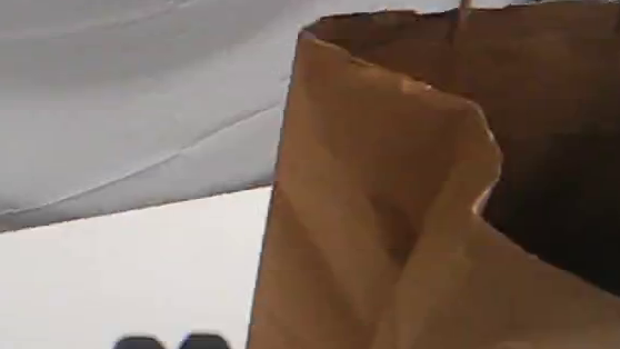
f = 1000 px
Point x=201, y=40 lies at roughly 1349 mm from the camera.
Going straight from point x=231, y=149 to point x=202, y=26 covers 207 mm.
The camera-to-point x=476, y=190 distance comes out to 293 mm.
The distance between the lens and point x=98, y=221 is 700 mm.
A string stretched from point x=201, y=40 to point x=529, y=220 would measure 946 mm.
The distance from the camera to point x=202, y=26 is 1339 mm.
